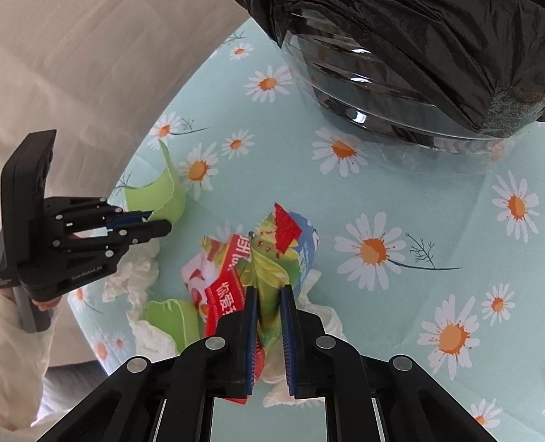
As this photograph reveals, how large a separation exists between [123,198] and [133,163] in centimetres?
5.3

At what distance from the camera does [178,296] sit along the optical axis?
245mm

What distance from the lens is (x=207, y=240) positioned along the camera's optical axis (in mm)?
190

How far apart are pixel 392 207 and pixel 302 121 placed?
0.409 ft

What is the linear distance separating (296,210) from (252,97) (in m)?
0.154

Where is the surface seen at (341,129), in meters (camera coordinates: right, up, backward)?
(0.067, 0.089, -0.230)

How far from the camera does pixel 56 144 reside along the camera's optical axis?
0.346 m

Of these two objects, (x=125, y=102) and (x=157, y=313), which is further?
(x=125, y=102)

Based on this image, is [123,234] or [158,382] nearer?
[158,382]

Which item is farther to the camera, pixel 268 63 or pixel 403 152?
pixel 268 63

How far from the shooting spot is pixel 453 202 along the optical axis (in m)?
0.179

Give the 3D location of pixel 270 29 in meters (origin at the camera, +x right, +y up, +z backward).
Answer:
(0.000, 0.102, -0.107)

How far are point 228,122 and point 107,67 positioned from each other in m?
0.346

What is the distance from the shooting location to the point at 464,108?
81 millimetres

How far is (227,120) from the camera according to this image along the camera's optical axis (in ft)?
0.927

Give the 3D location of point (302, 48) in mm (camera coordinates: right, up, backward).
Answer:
(17, 95, -116)

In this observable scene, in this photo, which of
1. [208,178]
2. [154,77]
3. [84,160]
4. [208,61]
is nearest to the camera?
[208,178]

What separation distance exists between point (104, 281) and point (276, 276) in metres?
0.301

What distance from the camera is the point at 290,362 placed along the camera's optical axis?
0.070 meters

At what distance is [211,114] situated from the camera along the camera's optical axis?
0.294 metres

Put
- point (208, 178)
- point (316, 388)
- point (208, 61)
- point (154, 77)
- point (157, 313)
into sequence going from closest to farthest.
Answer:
point (316, 388) → point (157, 313) → point (208, 178) → point (208, 61) → point (154, 77)

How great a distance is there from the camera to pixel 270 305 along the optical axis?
0.116 m

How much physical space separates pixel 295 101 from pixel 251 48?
144 mm
